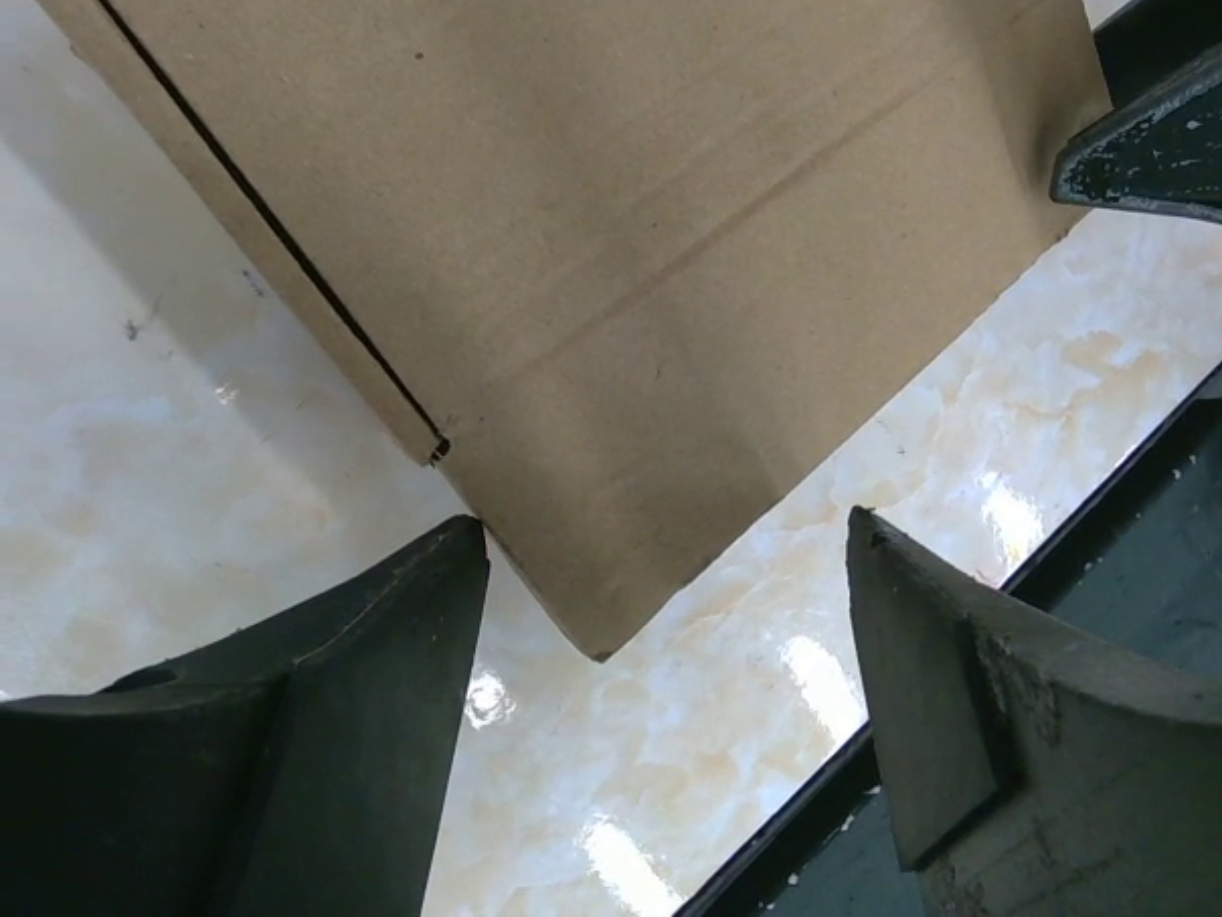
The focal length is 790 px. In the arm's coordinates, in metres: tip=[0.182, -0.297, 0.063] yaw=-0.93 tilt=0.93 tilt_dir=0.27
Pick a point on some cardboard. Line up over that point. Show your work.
Cardboard: at (628, 217)
Spot straight below the gripper: (662, 534)
Offset right in the image ≈ -0.010 m
Offset up in the image ≈ 0.057 m
Image right, in the arm's axes = (cos(yaw), sin(yaw)) = (cos(-0.93), sin(-0.93)) = (0.598, -0.802)
Image up, in the arm's axes = (-sin(yaw), cos(yaw)) = (0.802, 0.598)
Move = offset right × image right + offset up × image up = -0.010 × (0.598, -0.802) + 0.057 × (0.802, 0.598) = (0.040, 0.042) m
Target = tip + move = (0.182, -0.297) + (0.040, 0.042) = (0.222, -0.255) m
Length of the move = √(0.040² + 0.042²) = 0.058 m
Lined up before the move (within 0.02 m)? 0.058 ≥ 0.02, so no
